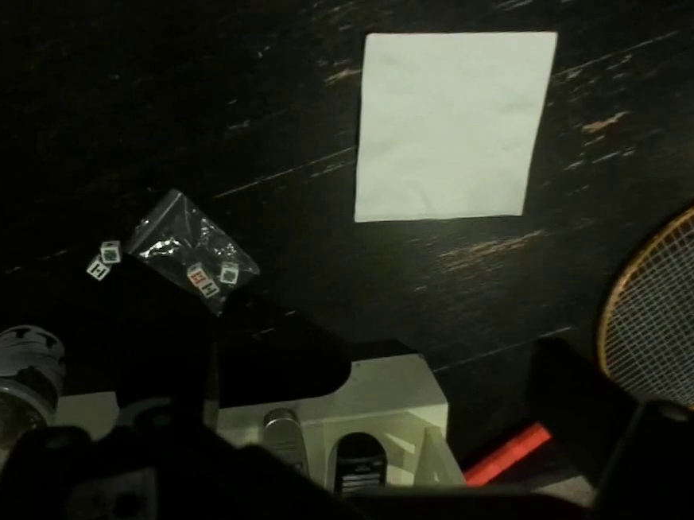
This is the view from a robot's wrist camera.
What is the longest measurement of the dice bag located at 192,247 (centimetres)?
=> 11.2 cm
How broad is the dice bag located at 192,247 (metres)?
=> 0.074 m
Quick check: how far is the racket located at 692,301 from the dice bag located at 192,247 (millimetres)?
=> 525 mm
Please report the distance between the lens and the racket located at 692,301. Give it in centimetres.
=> 61.5 cm
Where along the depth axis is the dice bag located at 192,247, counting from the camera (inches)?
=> 22.1 in
